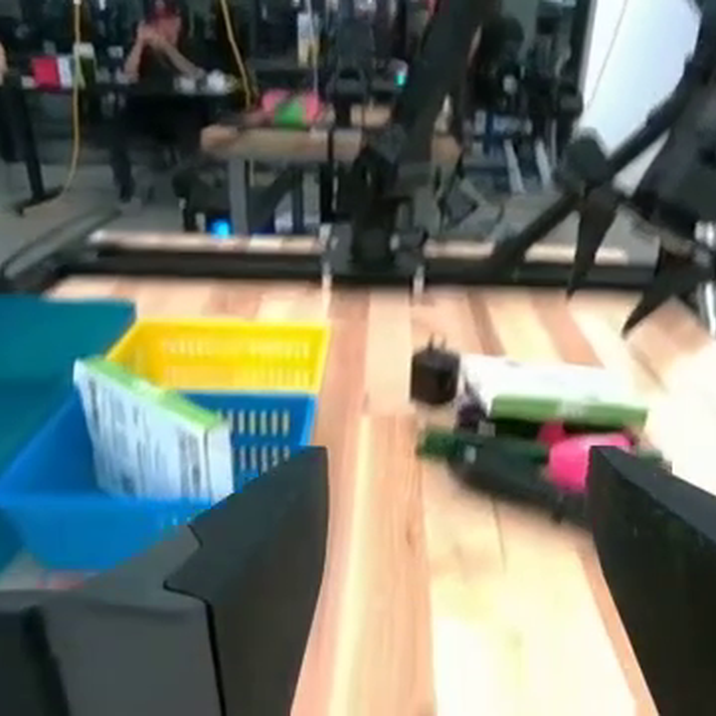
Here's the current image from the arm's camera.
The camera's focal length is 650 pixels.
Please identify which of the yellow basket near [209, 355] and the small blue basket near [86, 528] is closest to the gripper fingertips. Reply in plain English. When the yellow basket near [209, 355] and the small blue basket near [86, 528] are compared by distance to the fingertips, the closer is the small blue basket.
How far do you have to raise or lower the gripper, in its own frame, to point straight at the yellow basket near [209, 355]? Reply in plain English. For the arm to point straight at the yellow basket near [209, 355], its up/down shift in the gripper's own frame is 11.4 cm down.
